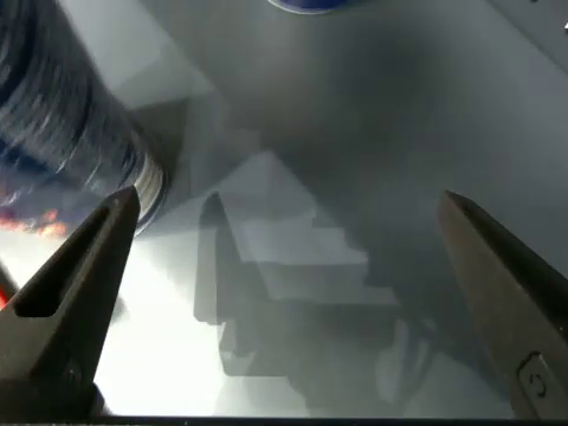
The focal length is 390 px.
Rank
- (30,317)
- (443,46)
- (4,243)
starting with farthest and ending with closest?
(443,46) → (4,243) → (30,317)

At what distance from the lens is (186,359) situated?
18.4 centimetres

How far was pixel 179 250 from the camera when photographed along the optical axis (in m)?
0.194

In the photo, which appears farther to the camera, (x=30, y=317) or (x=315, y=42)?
(x=315, y=42)

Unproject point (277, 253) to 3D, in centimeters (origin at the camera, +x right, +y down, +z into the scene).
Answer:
(-0.4, 2.1, 19.6)

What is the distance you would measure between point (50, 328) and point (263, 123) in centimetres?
15.9

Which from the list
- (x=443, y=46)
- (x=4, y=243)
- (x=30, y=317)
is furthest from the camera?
(x=443, y=46)

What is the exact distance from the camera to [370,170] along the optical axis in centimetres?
20.8

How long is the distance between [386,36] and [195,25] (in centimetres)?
11.0

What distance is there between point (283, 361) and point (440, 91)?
0.550 ft

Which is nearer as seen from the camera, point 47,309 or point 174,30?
point 47,309

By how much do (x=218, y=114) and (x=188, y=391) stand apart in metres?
0.142

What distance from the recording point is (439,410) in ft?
0.613

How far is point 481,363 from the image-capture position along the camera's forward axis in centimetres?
19.2

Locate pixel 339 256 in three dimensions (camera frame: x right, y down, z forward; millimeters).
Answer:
(27, 22, 198)

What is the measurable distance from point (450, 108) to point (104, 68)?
193 mm

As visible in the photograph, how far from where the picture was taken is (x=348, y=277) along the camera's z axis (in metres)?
0.196

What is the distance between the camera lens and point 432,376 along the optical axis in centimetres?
18.9

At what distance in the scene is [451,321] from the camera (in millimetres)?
195

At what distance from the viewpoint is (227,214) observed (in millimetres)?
198

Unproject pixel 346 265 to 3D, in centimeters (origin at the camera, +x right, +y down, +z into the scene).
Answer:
(3.1, 2.7, 19.7)

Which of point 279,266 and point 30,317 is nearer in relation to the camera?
point 30,317

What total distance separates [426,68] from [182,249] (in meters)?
0.168
